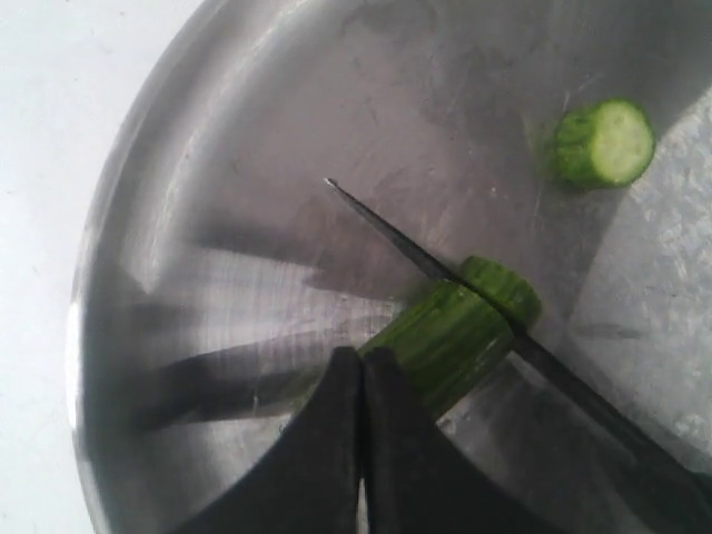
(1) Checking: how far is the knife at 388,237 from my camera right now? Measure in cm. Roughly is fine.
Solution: 15 centimetres
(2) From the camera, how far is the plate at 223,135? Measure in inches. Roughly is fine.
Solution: 6 inches
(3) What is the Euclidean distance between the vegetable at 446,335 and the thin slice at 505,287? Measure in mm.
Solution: 20 millimetres
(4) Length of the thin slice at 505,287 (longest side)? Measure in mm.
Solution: 22 millimetres
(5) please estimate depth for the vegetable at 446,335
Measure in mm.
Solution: 127 millimetres
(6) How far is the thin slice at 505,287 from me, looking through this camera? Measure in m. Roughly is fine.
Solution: 0.13 metres
